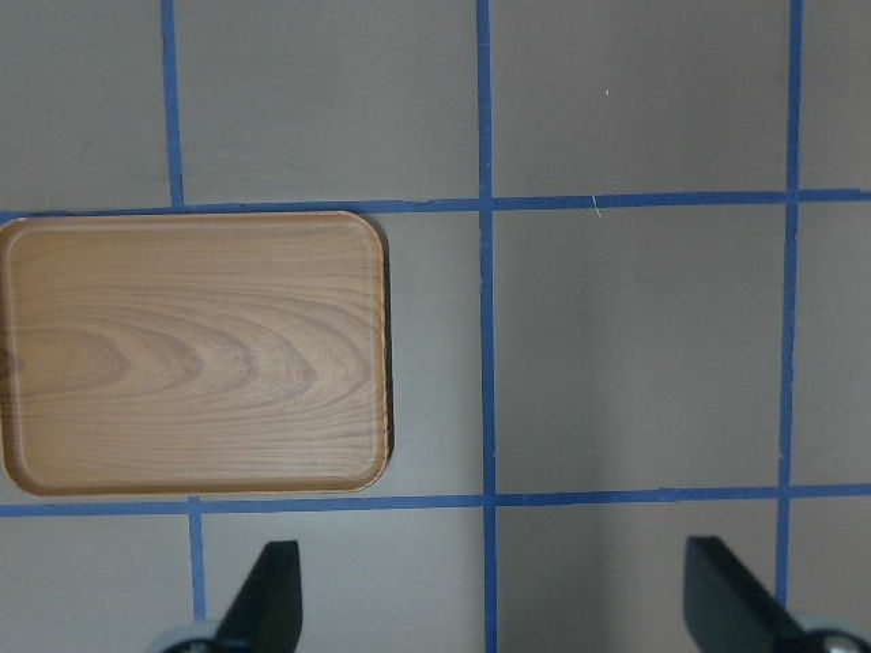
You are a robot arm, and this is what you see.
How far apart are the fingertips and the tray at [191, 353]? Give it in inches.

My estimate: 16.1 inches.

